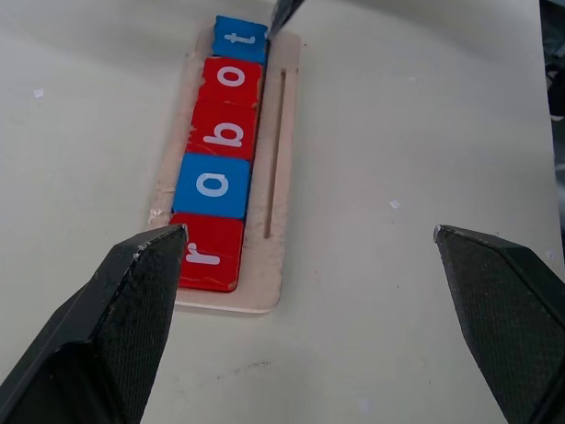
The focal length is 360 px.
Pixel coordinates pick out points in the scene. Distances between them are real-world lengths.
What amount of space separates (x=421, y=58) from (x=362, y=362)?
0.18 metres

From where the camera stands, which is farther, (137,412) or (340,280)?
(340,280)

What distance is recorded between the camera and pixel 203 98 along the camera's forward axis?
0.580ft

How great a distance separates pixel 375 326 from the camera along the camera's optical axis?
150 mm

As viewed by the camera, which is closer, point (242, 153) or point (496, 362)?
point (496, 362)

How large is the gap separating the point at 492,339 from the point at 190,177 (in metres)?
0.12

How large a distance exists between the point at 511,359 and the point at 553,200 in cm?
16.3

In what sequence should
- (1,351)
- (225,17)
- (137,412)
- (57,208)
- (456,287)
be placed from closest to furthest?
(137,412)
(456,287)
(1,351)
(57,208)
(225,17)

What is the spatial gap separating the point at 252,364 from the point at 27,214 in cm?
11.0

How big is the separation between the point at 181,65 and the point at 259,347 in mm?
151

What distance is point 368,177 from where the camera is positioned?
0.18 m

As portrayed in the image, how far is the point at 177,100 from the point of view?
18.6cm

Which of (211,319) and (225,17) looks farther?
(225,17)

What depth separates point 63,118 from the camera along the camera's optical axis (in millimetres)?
170

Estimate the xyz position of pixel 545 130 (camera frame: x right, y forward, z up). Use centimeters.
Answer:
(15.7, 21.7, 4.9)

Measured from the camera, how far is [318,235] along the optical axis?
0.538 feet

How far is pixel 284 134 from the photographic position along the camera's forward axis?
7.05 inches

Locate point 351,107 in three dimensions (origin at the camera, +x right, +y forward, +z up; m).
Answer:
(0.038, 0.200, 0.058)

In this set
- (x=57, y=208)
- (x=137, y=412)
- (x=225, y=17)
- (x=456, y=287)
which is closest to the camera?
(x=137, y=412)

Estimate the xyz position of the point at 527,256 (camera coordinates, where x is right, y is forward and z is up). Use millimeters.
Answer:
(50, 74, -9)

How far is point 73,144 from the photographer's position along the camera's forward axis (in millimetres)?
165

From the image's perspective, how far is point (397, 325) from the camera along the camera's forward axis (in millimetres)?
151

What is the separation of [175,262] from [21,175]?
11.1cm
